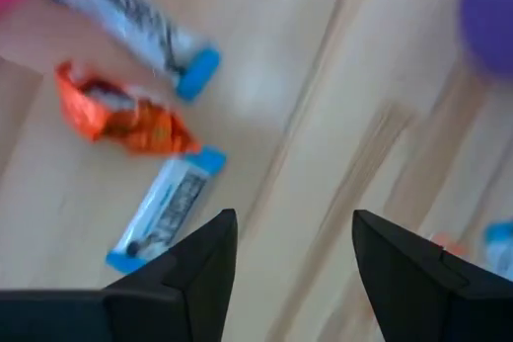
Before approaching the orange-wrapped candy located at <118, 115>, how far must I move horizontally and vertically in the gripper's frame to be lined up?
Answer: The in-plane displacement from the gripper axis to the orange-wrapped candy located at <118, 115> amounts to 8.6 cm left and 2.5 cm up.
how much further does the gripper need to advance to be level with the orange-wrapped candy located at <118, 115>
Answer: The orange-wrapped candy located at <118, 115> is 6.4 cm ahead.
